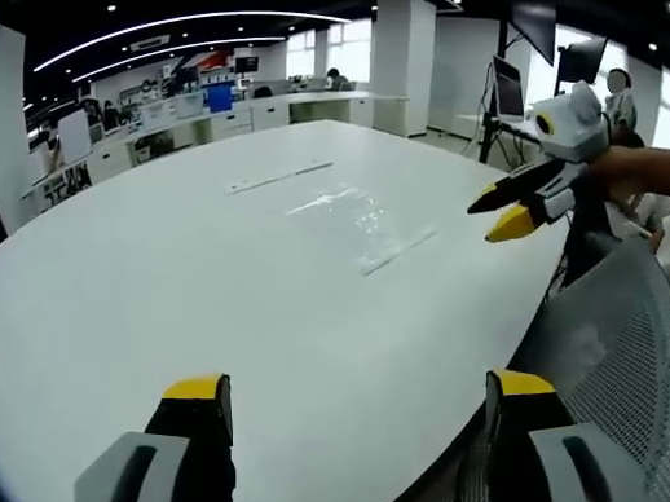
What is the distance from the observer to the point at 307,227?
0.45 metres

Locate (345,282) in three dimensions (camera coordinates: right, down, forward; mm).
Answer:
(14, 39, 341)

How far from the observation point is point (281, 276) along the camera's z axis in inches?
13.82

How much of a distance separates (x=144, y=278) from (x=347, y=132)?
0.96 meters

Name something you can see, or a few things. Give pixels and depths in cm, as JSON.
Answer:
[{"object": "white tabletop", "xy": [194, 300], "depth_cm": 31.1}, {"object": "thin pale strip", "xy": [276, 179], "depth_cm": 62.9}]

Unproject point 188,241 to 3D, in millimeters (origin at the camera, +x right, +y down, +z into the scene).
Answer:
(-251, -16, 420)

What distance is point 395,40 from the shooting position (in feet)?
10.97

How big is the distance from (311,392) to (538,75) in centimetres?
506.6

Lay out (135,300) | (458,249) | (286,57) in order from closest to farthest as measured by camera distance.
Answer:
(135,300)
(458,249)
(286,57)

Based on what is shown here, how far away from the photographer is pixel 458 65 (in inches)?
145.68

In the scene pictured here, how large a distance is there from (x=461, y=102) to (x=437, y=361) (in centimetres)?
512.9

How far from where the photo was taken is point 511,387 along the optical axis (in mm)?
79

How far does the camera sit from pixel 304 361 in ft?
0.82

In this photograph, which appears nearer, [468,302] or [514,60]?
[468,302]

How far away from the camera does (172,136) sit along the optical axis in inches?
142.88

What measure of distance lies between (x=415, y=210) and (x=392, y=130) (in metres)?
3.92

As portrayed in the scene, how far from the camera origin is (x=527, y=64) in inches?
109.76

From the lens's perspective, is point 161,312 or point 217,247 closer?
point 161,312
